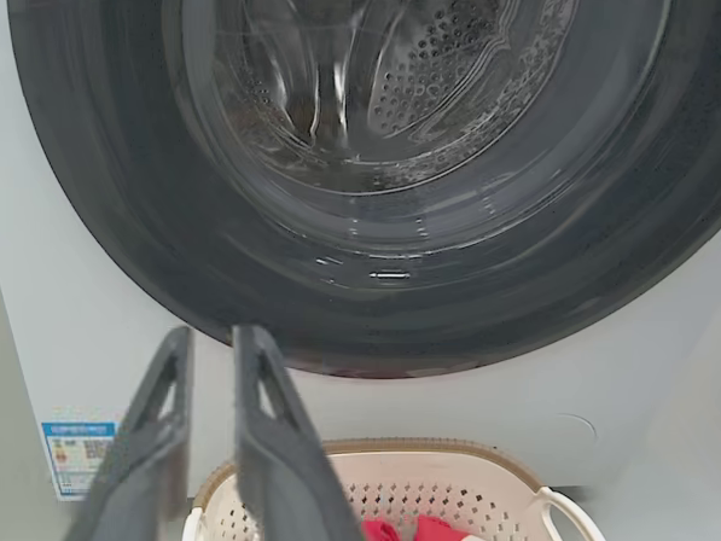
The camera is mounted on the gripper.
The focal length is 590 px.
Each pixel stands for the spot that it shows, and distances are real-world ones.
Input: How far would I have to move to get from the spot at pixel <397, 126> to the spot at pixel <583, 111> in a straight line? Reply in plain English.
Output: My estimate is 123mm.
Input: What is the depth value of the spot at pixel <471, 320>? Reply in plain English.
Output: Looks like 480mm.
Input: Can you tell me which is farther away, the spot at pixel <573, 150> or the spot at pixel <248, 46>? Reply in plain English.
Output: the spot at pixel <573, 150>
